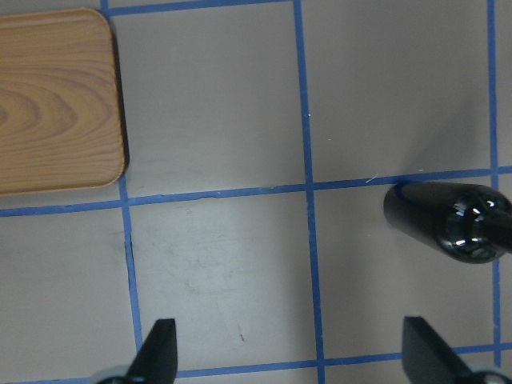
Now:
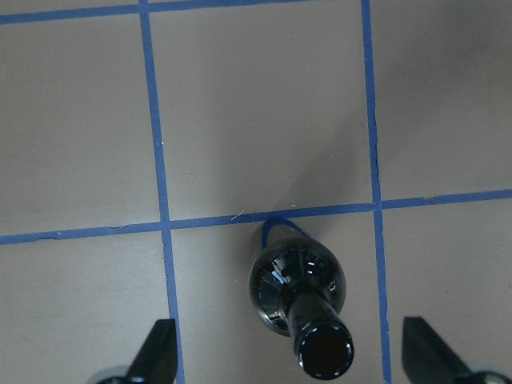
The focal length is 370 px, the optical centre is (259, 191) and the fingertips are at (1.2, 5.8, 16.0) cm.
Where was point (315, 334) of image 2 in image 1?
out of view
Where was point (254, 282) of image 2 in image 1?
[436, 222]
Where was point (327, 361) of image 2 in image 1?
out of view
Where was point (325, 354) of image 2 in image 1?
out of view
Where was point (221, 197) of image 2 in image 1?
[357, 162]
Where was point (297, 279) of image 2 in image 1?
[483, 214]
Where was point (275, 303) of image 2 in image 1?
[460, 234]
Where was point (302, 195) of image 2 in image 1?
[429, 161]
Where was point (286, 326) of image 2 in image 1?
[463, 249]
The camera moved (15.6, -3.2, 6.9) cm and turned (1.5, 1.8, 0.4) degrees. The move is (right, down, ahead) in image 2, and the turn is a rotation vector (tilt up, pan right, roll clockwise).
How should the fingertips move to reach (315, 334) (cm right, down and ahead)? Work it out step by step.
Match in image 1: out of view, so can't triangulate
Estimated depth ≈ 17.7 cm
Right of the camera = (x − centre x) × depth ÷ focal length = (315 − 259) × 17.7 ÷ 370 = 2.7 cm
Down from the camera = (y − centre y) × depth ÷ focal length = (334 − 191) × 17.7 ÷ 370 = 6.8 cm
Offset = (right, down, depth) − fingertips = (2.7, 6.8, 17.7) − (1.2, 5.8, 16.0) = (1.5, 1.0, 1.7) cm
Between the fingers? no
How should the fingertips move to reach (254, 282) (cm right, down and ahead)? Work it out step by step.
Match in image 1: (436, 222)
Lens distortion: small
Without the rotation = (436, 222) rotated by (-1.5, -1.8, -0.4) degrees = (423, 230)
Shift in x = 423 − 254 = 169 px
Pixels from centre = 423 − 259 = 164 px
Depth = (focal length × move right − pixels from centre × move ahead) ÷ shift = (370 × 15.6 − 164 × 6.9) ÷ 169 = (5772 − 1131.6) ÷ 169 = 4640.4 ÷ 169 = 27.5 cm
Right of the camera = (x − centre x) × depth ÷ focal length = (254 − 259) × 27.5 ÷ 370 = -0.4 cm
Down from the camera = (y − centre y) × depth ÷ focal length = (282 − 191) × 27.5 ÷ 370 = 6.8 cm
Offset = (right, down, depth) − fingertips = (-0.4, 6.8, 27.5) − (1.2, 5.8, 16.0) = (-1.6, 1.0, 11.5) cm
Between the fingers? no
